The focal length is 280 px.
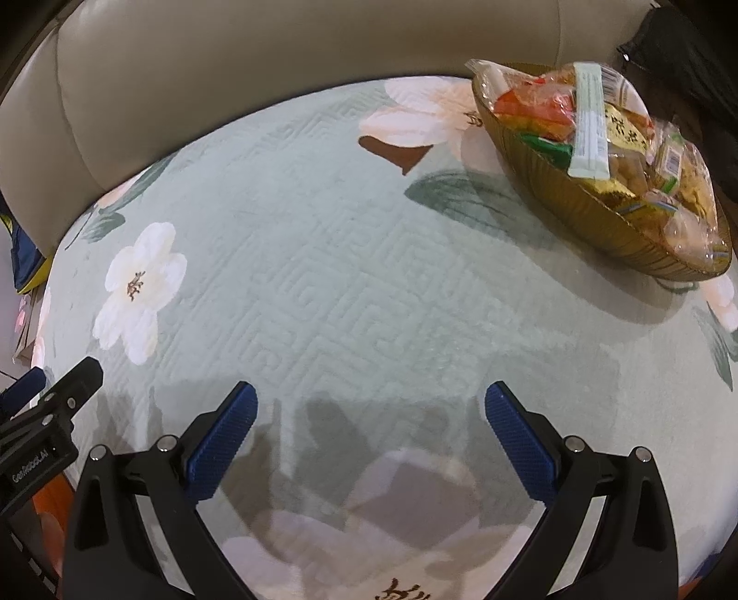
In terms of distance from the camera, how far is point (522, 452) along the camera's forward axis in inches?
2.99

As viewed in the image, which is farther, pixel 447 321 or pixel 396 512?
pixel 447 321

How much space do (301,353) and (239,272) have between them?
0.076 metres

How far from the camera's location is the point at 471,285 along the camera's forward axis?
161 millimetres

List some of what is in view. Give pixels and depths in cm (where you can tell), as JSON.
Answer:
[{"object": "quilted floral cover", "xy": [323, 286], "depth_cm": 17.0}, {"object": "pale green stick pack", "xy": [588, 120]}, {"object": "snack bowl", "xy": [577, 203], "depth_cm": 11.5}]

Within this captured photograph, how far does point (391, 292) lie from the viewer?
164 millimetres

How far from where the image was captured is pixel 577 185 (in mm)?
102

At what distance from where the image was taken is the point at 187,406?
0.147 meters

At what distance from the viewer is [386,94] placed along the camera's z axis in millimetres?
243

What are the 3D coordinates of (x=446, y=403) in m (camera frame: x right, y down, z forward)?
(0.039, 0.050, 0.137)

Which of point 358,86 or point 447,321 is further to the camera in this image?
point 358,86

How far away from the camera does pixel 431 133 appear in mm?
222

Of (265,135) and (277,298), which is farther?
(265,135)

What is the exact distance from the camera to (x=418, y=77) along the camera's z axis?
24.9 cm

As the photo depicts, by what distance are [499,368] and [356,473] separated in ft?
0.306

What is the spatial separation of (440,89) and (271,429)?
1.150ft

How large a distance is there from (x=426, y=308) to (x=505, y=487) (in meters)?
0.111

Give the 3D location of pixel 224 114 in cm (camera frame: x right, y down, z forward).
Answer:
(-16.7, -22.1, 24.3)
